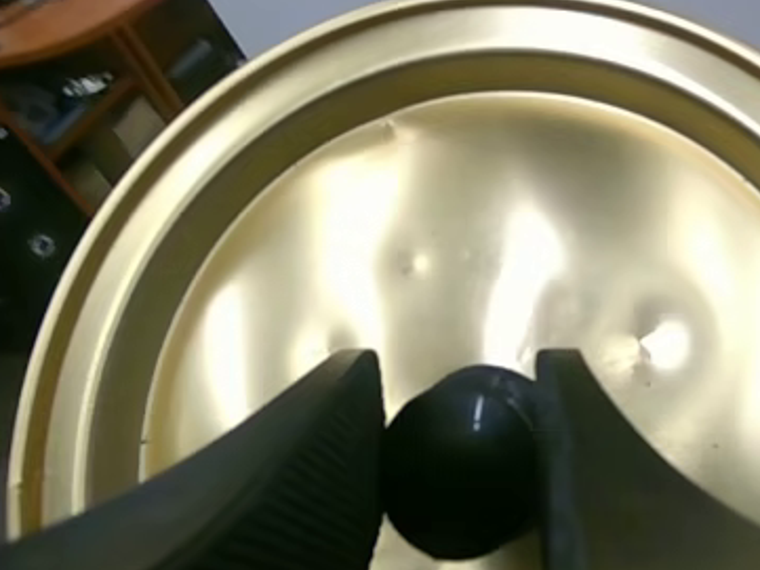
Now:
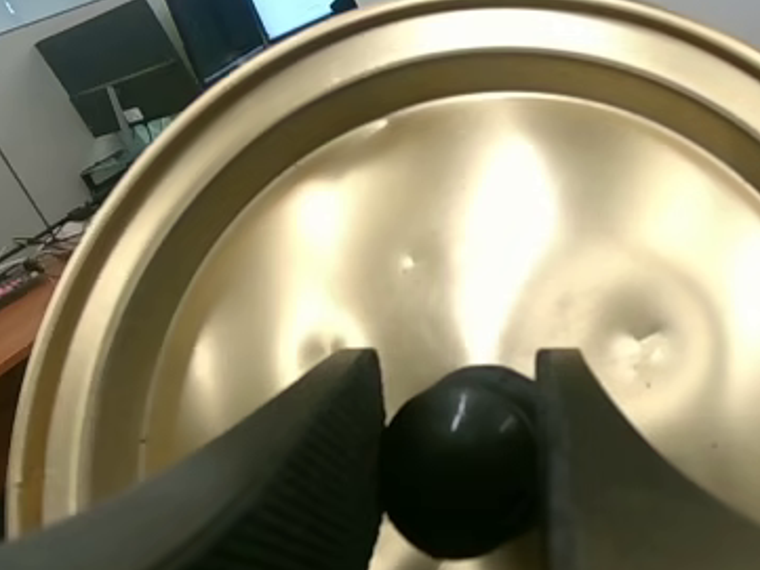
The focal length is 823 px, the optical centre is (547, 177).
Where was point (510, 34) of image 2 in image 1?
moved
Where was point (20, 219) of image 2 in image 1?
out of view
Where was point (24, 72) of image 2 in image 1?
out of view
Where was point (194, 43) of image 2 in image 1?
out of view
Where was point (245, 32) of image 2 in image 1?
out of view
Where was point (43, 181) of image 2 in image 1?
out of view
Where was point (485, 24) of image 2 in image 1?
moved
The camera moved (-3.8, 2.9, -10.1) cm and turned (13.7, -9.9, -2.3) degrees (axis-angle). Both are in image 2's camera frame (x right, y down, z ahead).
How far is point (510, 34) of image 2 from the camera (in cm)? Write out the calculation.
Match in image 1: it moved, so can't triangulate
Depth by eye: about 14.9 cm
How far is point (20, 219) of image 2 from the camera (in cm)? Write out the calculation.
Match in image 1: out of view, so can't triangulate
Depth by eye: about 345.1 cm
